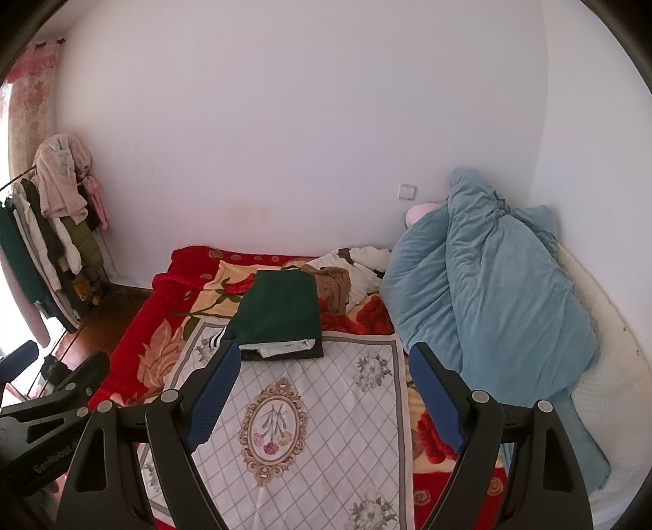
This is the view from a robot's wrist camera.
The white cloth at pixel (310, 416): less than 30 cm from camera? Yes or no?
no

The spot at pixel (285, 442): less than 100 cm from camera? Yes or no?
yes

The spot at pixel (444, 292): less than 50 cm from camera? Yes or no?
no

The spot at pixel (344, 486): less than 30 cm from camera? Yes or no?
no

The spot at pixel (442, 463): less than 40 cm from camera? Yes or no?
no

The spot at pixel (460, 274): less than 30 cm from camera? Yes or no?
no

